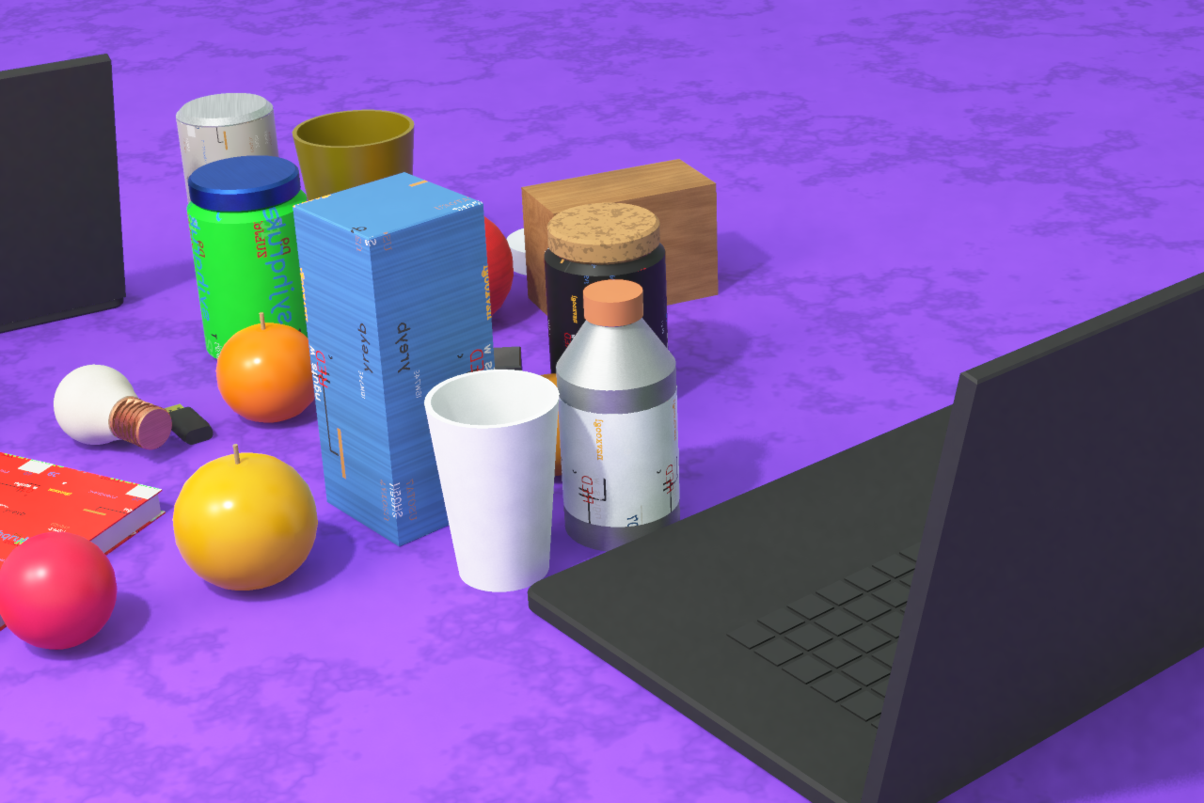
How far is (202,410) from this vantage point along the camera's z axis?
1.190 m

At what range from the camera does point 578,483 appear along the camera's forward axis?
1.008 m

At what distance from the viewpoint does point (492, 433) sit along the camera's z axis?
0.935 meters

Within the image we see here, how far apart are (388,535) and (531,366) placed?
0.226 metres

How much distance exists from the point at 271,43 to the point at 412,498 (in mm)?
1030

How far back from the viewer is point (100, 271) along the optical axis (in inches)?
51.71

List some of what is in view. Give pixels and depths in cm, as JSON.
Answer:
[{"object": "USB stick", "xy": [189, 424], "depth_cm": 115.0}, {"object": "ball", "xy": [56, 590], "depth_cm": 92.1}]

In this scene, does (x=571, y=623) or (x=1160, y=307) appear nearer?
(x=1160, y=307)

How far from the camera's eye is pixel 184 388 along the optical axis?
1.219 meters

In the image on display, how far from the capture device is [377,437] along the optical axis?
1009 mm

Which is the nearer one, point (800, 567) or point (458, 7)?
point (800, 567)

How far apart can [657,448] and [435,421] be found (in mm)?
120

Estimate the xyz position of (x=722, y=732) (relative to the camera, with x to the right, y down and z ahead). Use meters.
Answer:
(0.053, 0.145, 0.857)

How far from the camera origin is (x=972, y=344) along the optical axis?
1.230m

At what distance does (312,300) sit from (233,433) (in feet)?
0.569

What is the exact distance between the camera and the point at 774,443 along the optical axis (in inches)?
44.07

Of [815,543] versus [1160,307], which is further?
[815,543]

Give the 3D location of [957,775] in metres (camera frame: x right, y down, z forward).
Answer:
(0.148, 0.156, 0.816)
